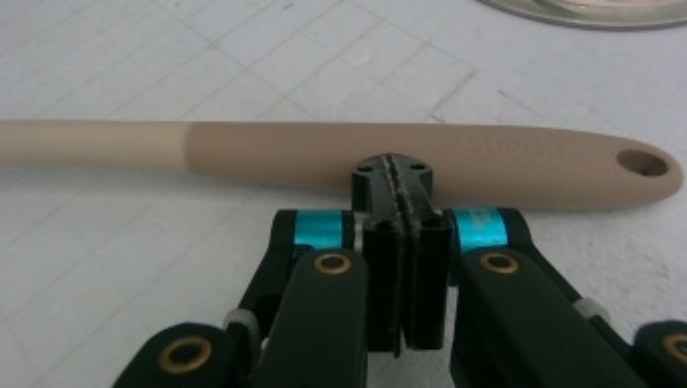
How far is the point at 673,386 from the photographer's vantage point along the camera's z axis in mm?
49

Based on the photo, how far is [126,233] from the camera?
119 mm

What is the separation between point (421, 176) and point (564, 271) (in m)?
0.048

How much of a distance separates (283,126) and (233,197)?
0.103ft

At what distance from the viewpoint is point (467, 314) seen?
0.218 ft

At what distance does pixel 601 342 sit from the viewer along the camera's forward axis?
2.01 inches

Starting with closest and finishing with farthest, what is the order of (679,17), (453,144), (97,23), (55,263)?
1. (453,144)
2. (55,263)
3. (679,17)
4. (97,23)

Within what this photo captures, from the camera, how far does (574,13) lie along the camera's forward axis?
0.477 ft

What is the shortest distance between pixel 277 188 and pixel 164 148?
31 mm

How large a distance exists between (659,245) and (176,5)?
0.176 m

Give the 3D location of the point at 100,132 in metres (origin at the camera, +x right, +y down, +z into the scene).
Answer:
(-0.060, -0.015, 0.106)

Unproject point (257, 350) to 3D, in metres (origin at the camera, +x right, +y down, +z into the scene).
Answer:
(-0.013, 0.023, 0.067)

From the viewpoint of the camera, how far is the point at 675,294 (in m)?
0.102

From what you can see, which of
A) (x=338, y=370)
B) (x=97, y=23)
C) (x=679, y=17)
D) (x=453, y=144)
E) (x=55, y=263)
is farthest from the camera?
(x=97, y=23)

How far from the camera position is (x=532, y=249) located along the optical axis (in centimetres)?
7.4

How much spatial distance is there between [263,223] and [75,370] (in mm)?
55

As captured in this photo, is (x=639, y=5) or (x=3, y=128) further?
(x=639, y=5)

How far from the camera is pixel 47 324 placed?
108 millimetres

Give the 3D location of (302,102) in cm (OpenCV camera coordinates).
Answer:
(-1.3, -2.9, 13.7)

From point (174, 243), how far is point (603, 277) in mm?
107

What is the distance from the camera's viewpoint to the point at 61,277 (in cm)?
11.3

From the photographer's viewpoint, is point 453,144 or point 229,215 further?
point 229,215

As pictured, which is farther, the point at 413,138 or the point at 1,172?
the point at 1,172
